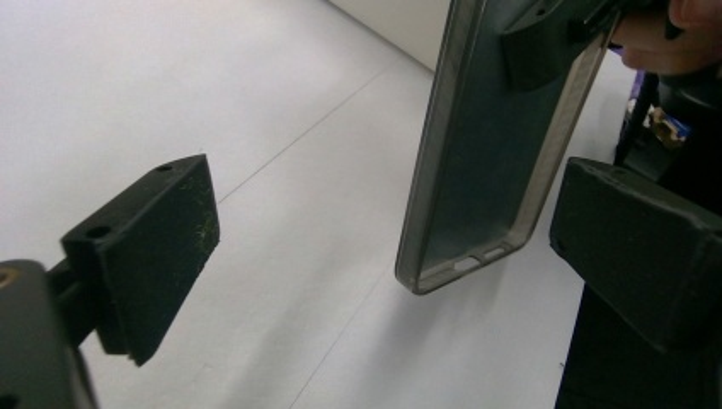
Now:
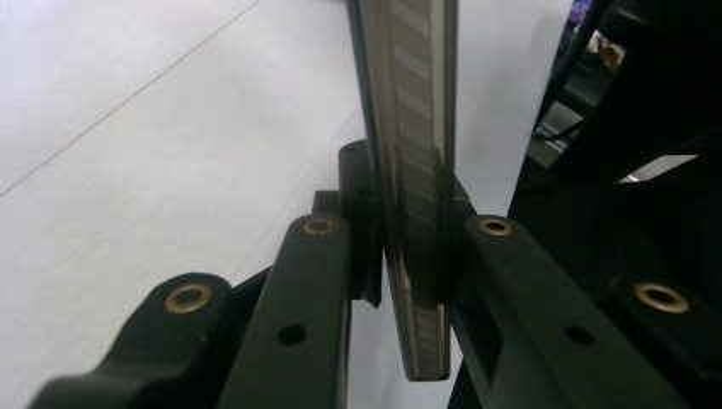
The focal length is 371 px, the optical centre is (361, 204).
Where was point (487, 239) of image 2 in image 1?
on the gripper
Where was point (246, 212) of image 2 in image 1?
[377, 241]
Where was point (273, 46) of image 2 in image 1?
[390, 111]
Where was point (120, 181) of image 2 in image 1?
[284, 208]
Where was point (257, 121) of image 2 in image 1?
[382, 170]
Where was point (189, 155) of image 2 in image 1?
[333, 192]
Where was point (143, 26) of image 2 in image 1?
[297, 91]
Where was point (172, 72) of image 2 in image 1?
[318, 127]
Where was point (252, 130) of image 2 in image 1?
[379, 176]
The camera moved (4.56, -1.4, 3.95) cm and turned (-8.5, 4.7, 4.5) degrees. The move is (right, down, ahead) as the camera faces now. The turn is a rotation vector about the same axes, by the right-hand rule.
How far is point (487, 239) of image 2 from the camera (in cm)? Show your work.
In image 1: it moves with the camera, so can't triangulate
Depth by eye ≈ 7.6 cm
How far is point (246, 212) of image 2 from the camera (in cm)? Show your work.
In image 1: (377, 241)
Lens distortion: small
With the camera's turn undone = (377, 241) rotated by (8.5, -4.7, -4.5) degrees = (347, 186)
Parallax in x = 347 - 246 = 101 px
Pixels from centre = 347 - 361 = -14 px
Depth = (focal length × move right - pixels from centre × move ahead) / parallax = (371 × 4.56 - (-14) × 3.95) / 101 = (1691.76 - (-55.3)) / 101 = 1747.06 / 101 = 17.3 cm
